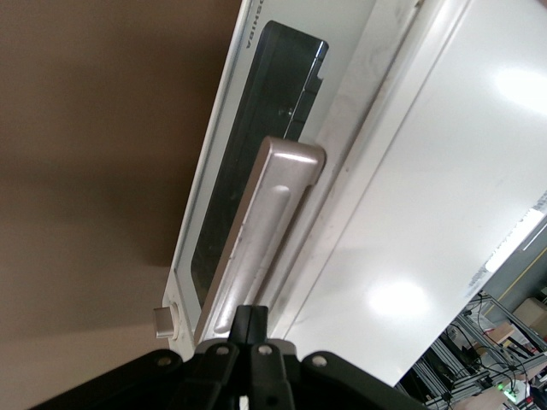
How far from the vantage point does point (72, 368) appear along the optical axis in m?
0.426

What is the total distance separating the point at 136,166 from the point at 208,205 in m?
0.084

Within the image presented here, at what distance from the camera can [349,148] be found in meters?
0.134

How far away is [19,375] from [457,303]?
492 mm

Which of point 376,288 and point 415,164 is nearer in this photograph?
point 415,164

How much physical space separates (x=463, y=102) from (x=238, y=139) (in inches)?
5.89

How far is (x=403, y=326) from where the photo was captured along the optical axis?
25.4 centimetres

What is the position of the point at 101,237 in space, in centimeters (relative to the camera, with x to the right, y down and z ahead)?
(-18.0, 3.3, 33.5)

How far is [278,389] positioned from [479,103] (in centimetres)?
13.7

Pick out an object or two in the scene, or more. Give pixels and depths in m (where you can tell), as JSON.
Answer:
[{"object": "oven door", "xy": [257, 145]}, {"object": "small knob", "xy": [163, 322], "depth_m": 0.329}]

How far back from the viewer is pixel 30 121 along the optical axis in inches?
9.90

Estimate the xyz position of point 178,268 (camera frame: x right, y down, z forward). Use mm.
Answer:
(-103, 66, 342)

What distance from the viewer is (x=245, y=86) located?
23.6 centimetres

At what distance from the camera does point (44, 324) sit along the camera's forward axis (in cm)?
36.6

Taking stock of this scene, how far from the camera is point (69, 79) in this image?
0.809ft

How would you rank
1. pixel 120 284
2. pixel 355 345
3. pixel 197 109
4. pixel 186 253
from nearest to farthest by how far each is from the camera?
pixel 355 345 → pixel 197 109 → pixel 186 253 → pixel 120 284

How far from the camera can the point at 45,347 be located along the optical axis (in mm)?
386

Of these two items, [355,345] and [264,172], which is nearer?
[264,172]
